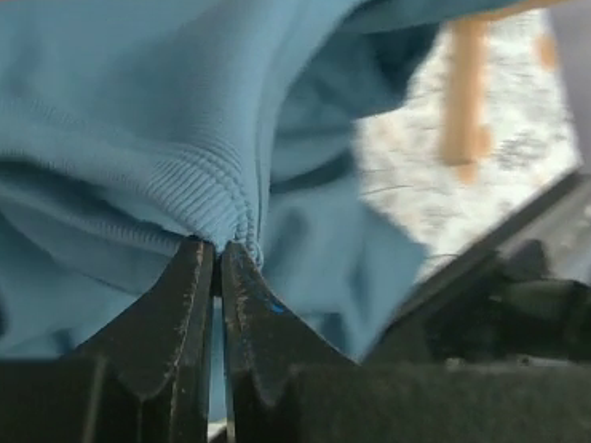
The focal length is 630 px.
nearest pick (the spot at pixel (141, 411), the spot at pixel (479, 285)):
the spot at pixel (141, 411)
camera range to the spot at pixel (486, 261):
21 inches
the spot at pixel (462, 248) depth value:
20 inches
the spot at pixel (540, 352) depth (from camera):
20 inches
